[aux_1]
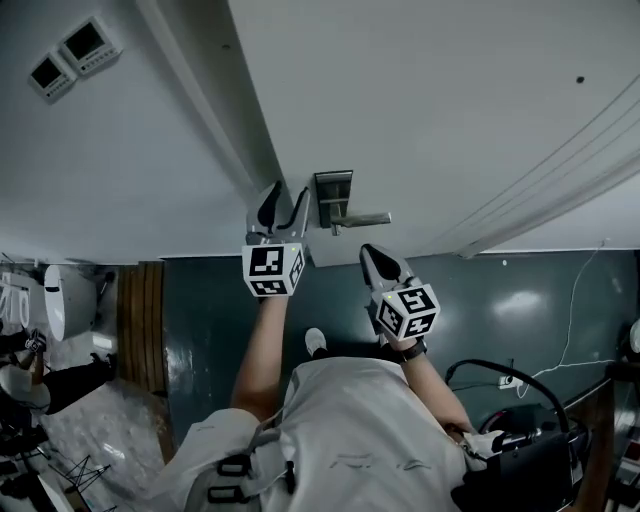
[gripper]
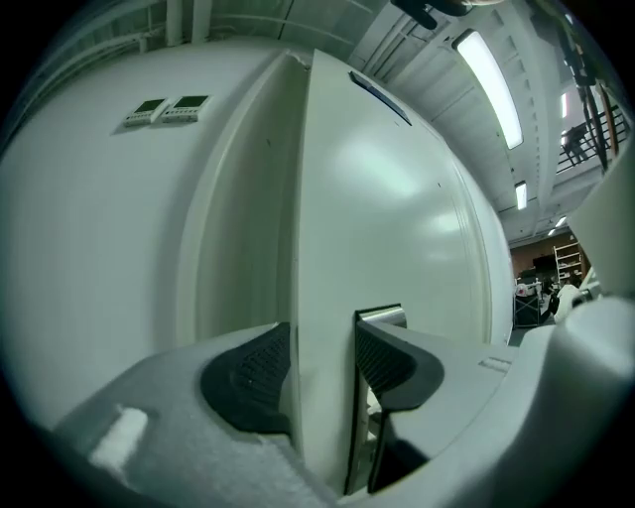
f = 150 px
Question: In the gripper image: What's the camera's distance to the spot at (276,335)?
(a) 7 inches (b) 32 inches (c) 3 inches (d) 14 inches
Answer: c

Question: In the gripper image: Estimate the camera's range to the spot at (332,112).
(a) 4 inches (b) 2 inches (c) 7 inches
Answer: c

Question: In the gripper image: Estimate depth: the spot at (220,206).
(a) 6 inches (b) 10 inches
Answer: a

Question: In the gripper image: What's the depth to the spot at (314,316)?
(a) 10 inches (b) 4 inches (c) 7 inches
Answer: b

